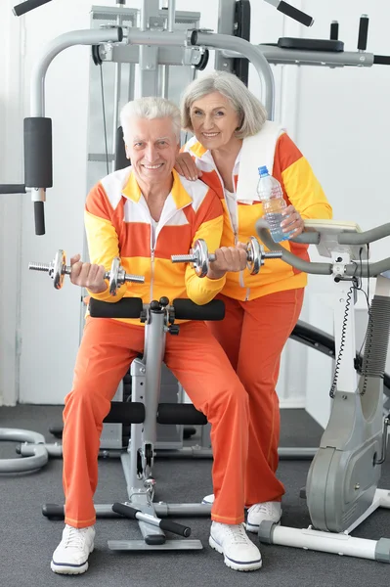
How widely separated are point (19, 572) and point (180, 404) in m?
0.75

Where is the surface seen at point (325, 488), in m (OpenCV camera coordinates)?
(0.41, 0.61, 4.58)

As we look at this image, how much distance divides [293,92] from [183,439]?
1.89 meters

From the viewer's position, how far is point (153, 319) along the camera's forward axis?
4471 millimetres

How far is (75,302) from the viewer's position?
7.43 meters

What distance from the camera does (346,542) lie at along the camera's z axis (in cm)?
464

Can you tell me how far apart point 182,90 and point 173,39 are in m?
1.14

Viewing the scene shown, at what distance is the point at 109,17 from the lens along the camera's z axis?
590cm

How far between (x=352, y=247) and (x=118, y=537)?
1228 mm

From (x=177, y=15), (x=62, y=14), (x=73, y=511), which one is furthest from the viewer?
(x=62, y=14)

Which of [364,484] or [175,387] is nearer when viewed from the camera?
[364,484]

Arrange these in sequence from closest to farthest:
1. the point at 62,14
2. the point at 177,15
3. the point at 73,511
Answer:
the point at 73,511
the point at 177,15
the point at 62,14

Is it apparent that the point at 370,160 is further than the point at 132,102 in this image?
Yes

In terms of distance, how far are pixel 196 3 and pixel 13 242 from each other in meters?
1.48

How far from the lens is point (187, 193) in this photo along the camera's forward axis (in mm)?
4715

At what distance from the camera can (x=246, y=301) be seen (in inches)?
192

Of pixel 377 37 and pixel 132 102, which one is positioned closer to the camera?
pixel 132 102

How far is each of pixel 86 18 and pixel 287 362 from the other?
2070mm

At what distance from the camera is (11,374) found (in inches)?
293

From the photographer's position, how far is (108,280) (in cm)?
433

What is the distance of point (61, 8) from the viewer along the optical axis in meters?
7.09

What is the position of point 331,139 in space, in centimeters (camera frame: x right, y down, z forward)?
(70, -79, 753)

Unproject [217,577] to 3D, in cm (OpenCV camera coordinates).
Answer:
(7, 84, 435)
